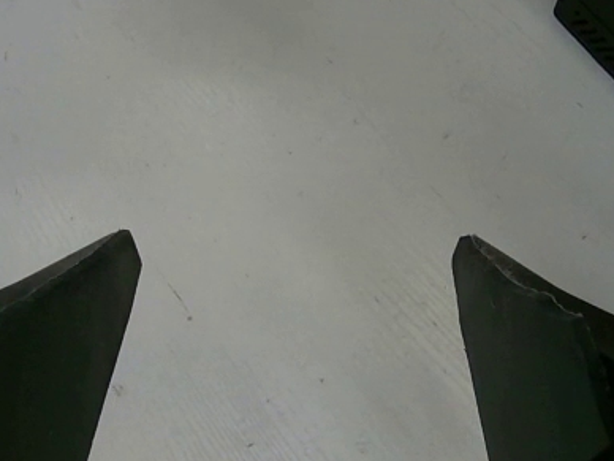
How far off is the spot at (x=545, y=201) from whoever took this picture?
296 mm
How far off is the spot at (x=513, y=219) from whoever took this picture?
296 mm
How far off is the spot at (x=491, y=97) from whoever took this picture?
315 mm
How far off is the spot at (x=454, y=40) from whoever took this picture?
327 mm
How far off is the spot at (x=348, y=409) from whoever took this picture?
287 mm
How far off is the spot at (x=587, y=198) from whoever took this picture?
292 mm
